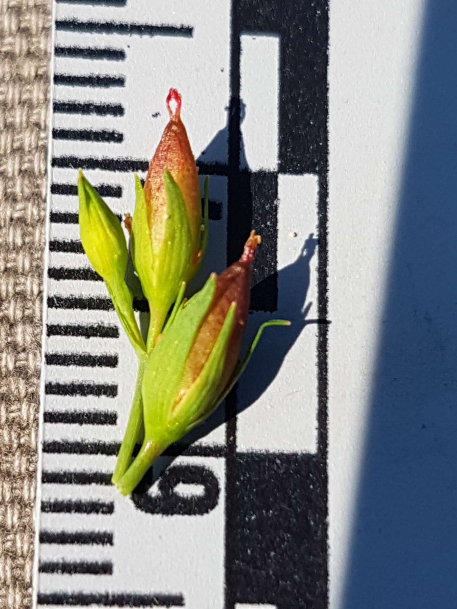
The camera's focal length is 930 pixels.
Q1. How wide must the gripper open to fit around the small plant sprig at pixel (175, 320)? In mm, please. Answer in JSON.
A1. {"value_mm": 6}

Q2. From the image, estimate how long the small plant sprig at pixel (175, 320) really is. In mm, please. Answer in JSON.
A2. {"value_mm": 14}

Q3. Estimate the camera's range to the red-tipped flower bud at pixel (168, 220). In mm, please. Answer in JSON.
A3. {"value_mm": 32}

